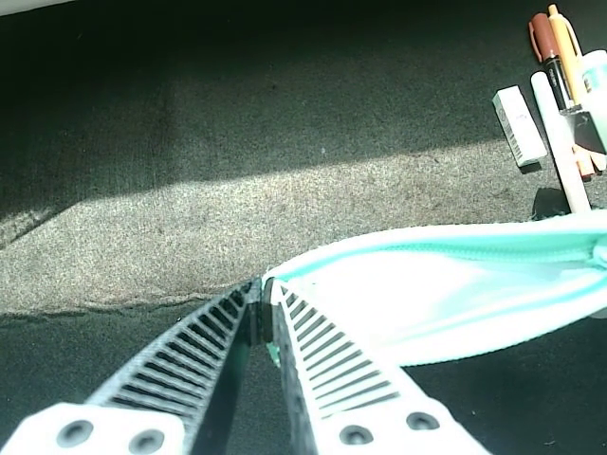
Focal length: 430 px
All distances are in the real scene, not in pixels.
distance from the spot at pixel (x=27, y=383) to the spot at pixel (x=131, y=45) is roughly 24.5 cm
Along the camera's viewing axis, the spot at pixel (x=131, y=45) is 30.4 cm out.
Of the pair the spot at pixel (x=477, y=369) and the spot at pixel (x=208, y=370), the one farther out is the spot at pixel (x=477, y=369).
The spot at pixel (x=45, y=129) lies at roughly 30.7 cm from the camera.
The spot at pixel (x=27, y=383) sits 29.6 cm from the camera.
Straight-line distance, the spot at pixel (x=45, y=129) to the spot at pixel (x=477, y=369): 33.7 cm.
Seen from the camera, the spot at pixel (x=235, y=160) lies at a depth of 29.3 cm.
